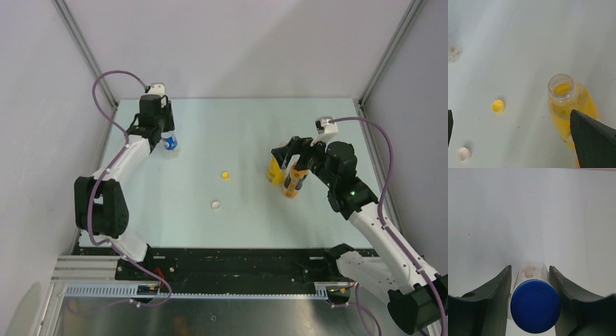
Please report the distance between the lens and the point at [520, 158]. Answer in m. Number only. 0.400
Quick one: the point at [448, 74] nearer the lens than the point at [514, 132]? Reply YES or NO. NO
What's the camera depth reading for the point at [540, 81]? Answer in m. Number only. 0.462
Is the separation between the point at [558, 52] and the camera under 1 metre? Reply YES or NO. YES
